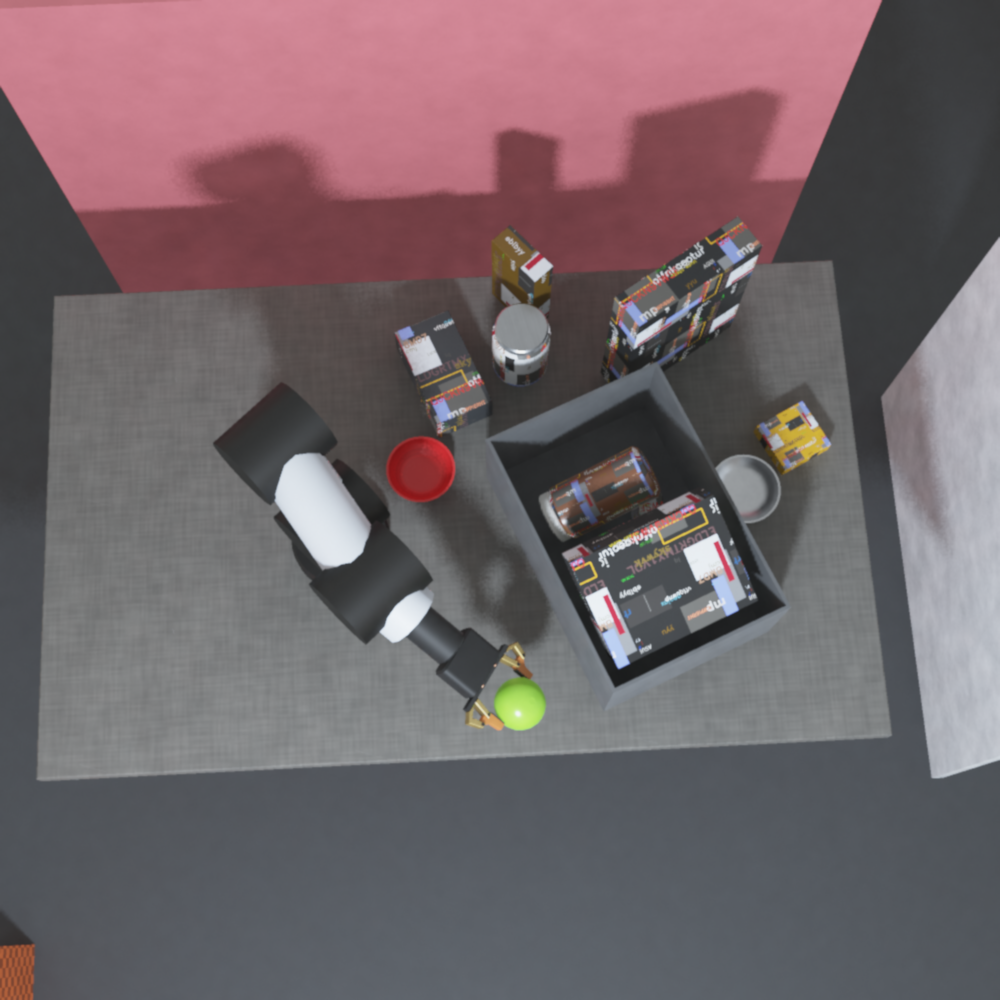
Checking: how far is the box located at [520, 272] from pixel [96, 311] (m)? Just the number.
0.66

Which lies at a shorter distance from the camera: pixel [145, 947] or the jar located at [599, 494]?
jar located at [599, 494]

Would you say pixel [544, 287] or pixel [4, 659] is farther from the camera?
pixel [4, 659]

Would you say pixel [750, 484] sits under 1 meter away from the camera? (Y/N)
N

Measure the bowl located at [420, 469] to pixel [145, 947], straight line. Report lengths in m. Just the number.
1.08

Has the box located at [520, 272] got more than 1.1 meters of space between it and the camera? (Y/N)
Y

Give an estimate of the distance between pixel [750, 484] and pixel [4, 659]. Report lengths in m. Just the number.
1.46

